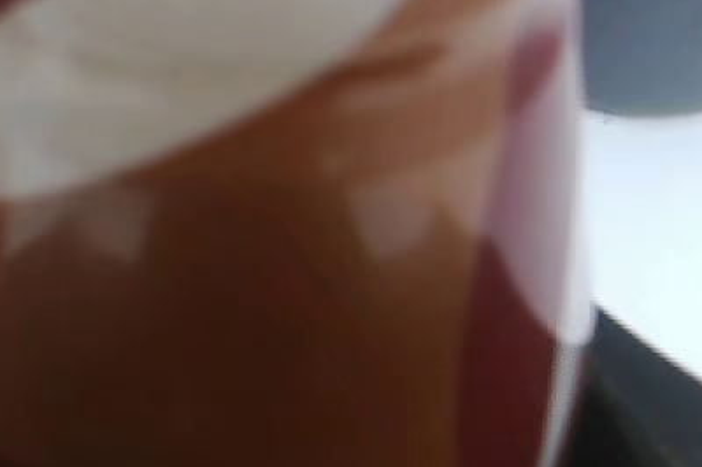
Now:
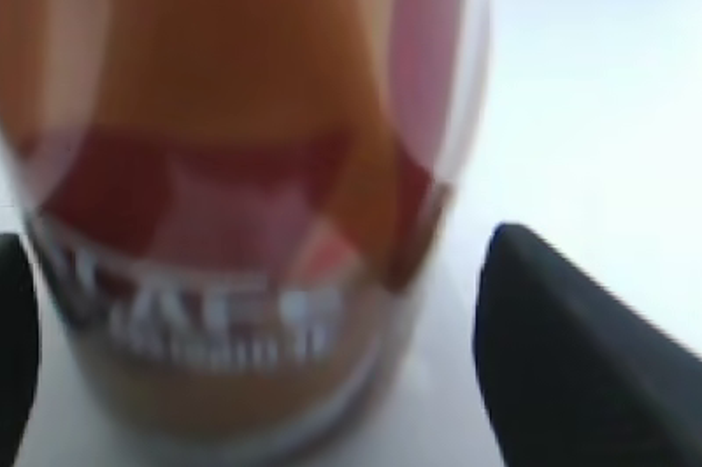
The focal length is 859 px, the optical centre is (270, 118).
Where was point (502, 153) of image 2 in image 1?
hidden
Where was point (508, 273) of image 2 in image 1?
on the gripper
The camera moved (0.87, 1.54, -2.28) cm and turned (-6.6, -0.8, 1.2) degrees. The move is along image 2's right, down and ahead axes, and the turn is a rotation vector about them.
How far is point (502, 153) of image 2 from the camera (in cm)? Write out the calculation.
Same point in image 1: hidden, so can't triangulate
Depth ≈ 17.5 cm
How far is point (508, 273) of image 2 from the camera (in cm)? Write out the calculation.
Same point in image 1: it moves with the camera, so can't triangulate
Depth ≈ 10.7 cm
